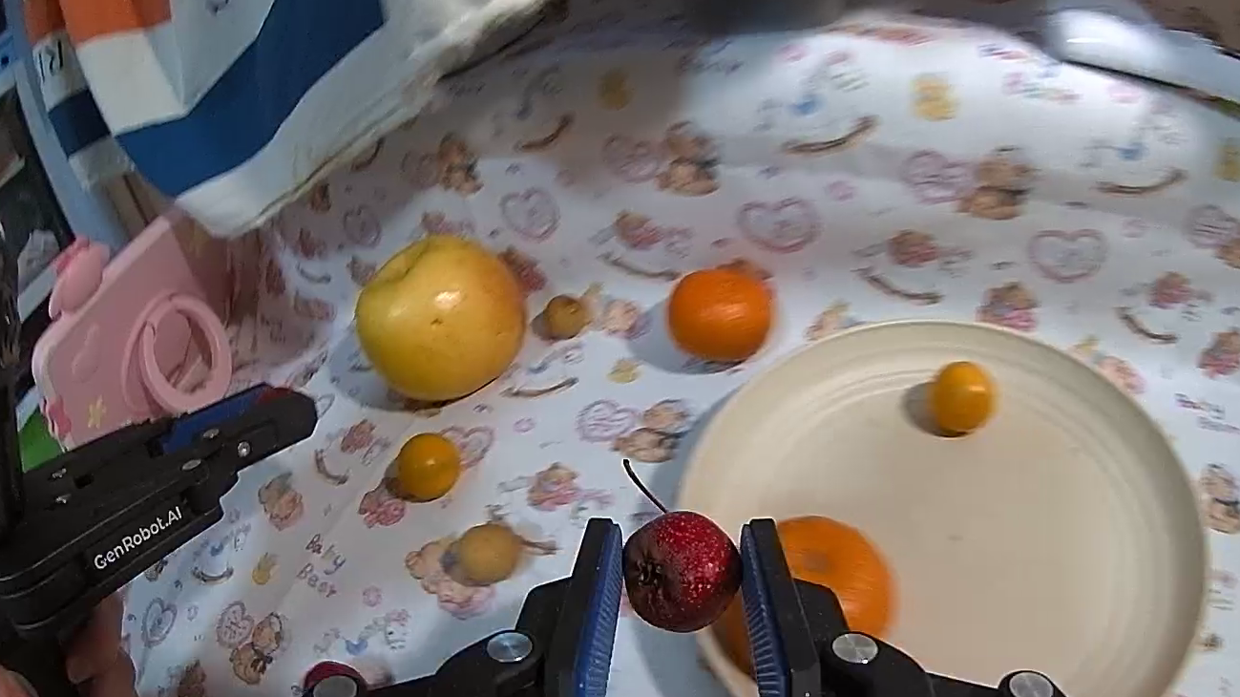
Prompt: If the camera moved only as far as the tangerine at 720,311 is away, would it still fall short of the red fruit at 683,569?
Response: no

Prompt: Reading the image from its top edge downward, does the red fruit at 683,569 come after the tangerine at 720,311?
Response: yes

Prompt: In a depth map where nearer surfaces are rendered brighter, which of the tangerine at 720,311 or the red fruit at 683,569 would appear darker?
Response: the tangerine

